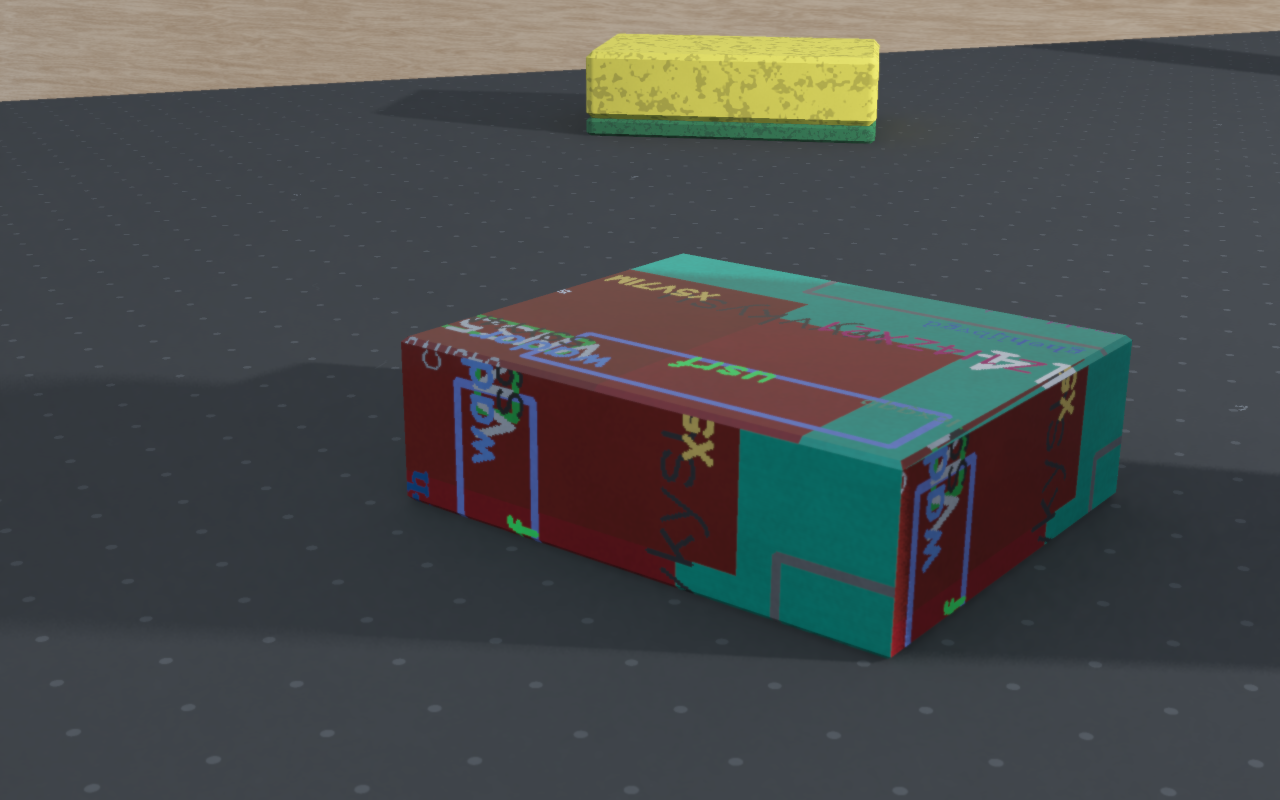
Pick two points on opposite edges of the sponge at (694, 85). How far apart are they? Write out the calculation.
Real size ≈ 10.1 cm
Opposite edges: (586, 83), (877, 91)
Size in the image = √((877 − 586)² + (91 − 83)²) = 291 px
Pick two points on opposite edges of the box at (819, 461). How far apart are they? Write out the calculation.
Real size ≈ 10.3 cm
Opposite edges: (403, 385), (1087, 511)
Size in the image = √((1087 − 403)² + (511 − 385)²) = 696 px
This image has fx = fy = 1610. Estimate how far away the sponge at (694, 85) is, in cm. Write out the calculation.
Depth = focal length × real size / size in the image = 1610 × 10.1 / 291 = 55.9 cm
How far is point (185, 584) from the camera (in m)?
0.22
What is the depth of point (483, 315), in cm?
25.0
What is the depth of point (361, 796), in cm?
16.9
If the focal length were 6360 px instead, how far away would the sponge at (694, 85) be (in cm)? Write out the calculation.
Depth = focal length × real size / size in the image = 6360 × 10.1 / 291 = 220.7 cm
